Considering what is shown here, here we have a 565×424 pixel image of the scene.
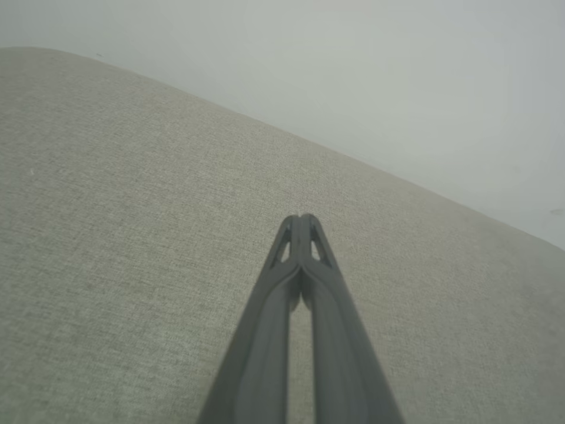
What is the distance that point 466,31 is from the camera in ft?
1.53

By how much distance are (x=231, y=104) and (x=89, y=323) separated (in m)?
0.52

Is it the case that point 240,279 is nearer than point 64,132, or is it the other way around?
point 240,279

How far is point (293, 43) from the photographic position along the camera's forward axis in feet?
1.69

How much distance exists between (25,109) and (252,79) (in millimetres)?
378

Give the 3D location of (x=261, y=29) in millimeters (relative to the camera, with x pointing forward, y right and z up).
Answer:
(508, -38, 329)

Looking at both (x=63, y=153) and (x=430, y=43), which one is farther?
(x=430, y=43)

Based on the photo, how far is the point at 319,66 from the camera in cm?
53.6

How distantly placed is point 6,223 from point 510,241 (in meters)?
0.60

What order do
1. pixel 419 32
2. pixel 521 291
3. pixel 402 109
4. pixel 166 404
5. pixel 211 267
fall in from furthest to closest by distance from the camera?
pixel 402 109 → pixel 419 32 → pixel 521 291 → pixel 211 267 → pixel 166 404

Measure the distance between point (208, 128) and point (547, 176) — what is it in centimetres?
76.8

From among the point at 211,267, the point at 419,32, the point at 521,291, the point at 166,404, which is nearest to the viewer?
the point at 166,404

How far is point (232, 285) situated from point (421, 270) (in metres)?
0.20

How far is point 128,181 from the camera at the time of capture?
0.25 m

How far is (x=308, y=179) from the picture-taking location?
349mm

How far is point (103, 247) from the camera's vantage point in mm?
201

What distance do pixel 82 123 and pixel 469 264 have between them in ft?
1.47

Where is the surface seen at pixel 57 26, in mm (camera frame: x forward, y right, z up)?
(548, -423, 348)

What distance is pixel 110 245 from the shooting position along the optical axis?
203mm

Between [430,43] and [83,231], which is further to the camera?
[430,43]

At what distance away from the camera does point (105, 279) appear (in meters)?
0.19

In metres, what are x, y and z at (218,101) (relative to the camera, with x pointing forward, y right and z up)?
(0.602, -0.131, 0.230)

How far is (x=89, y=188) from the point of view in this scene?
0.761ft
